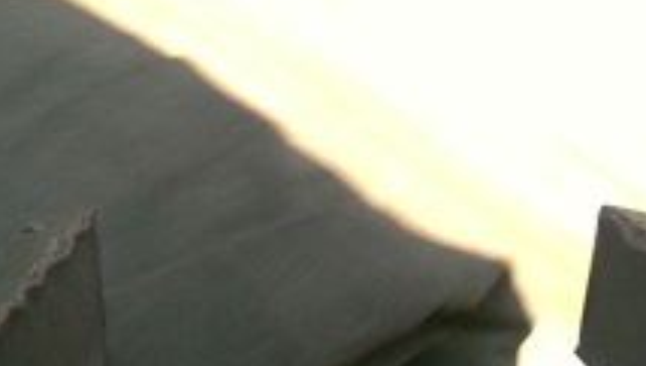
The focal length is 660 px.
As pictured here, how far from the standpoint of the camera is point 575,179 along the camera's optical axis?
0.612 feet

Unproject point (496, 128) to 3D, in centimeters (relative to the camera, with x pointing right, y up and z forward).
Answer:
(5.1, 1.6, 19.9)

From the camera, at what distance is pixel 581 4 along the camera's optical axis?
0.23 metres

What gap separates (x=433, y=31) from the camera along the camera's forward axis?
0.734 ft

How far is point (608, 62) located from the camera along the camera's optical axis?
21.3 cm

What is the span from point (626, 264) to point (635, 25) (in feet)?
0.52

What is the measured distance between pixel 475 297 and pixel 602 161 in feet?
0.20

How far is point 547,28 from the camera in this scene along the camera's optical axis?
0.729 feet

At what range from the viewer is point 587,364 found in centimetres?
9.7

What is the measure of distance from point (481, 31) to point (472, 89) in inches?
1.04

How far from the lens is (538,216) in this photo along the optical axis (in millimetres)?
180

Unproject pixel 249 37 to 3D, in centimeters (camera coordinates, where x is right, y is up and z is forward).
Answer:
(-2.6, 5.0, 22.5)

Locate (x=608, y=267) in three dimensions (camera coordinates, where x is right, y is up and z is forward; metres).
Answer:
(0.040, -0.012, 0.093)

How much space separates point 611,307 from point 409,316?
57 millimetres

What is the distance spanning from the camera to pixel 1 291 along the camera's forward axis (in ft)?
0.23

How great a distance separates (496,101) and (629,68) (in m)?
0.04

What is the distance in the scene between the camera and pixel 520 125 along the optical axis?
0.652ft

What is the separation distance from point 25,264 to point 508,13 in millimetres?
192
